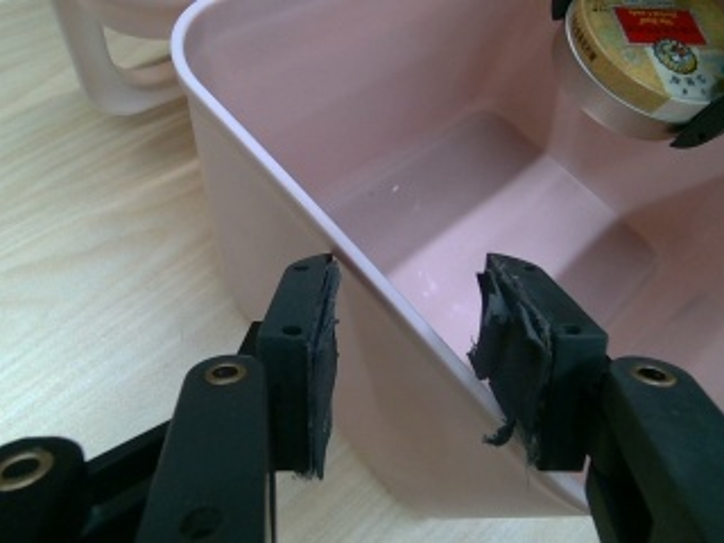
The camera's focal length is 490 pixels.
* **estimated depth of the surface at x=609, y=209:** 285 mm.
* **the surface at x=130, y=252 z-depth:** 226 mm.
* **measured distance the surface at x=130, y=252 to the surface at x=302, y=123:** 99 mm.
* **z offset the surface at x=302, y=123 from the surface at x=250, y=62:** 41 mm.
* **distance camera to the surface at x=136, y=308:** 214 mm.
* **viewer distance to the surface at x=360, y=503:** 193 mm.
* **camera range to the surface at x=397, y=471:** 175 mm.
